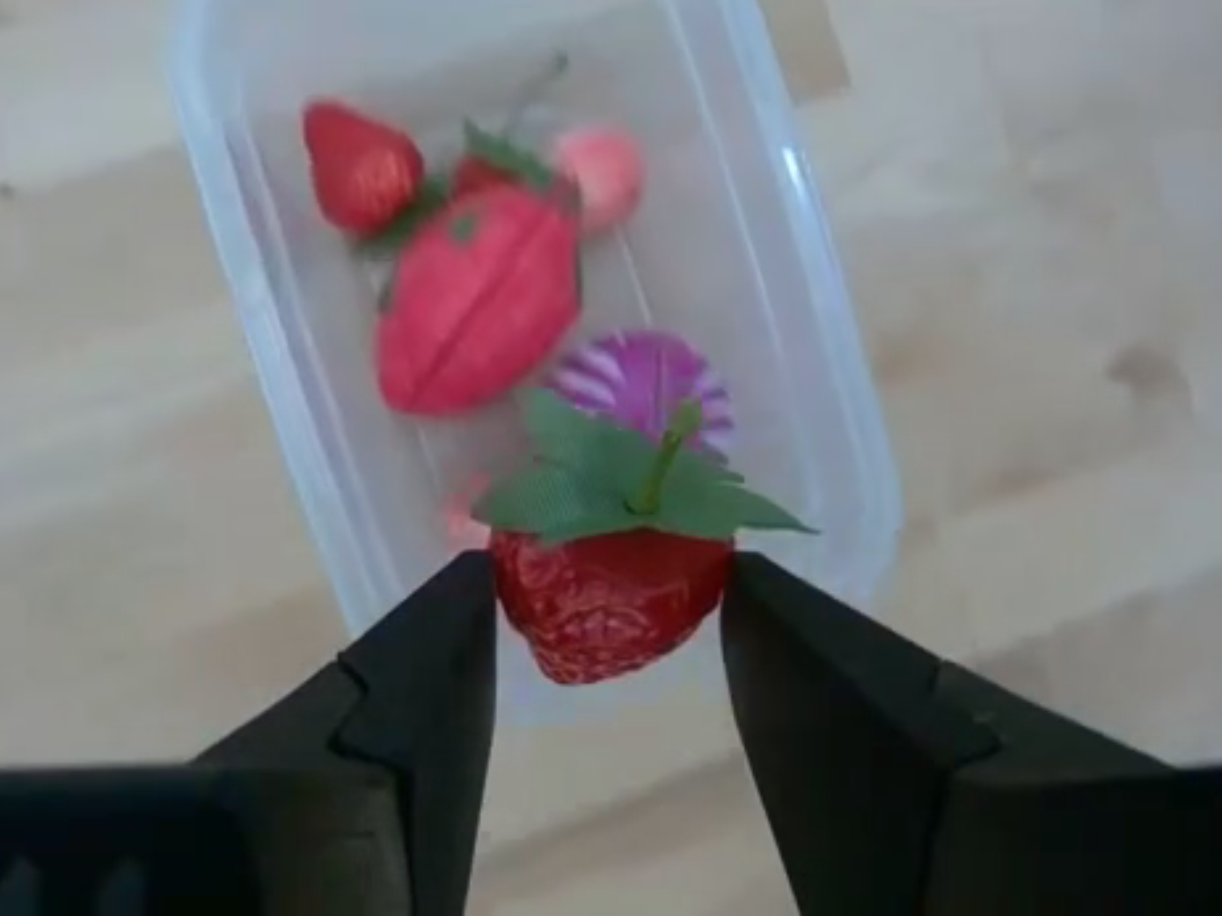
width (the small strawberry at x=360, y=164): 3 centimeters
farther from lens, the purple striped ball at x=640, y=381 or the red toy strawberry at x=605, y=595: the purple striped ball
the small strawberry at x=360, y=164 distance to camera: 23 centimeters
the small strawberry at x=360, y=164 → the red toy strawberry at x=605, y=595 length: 17 centimeters
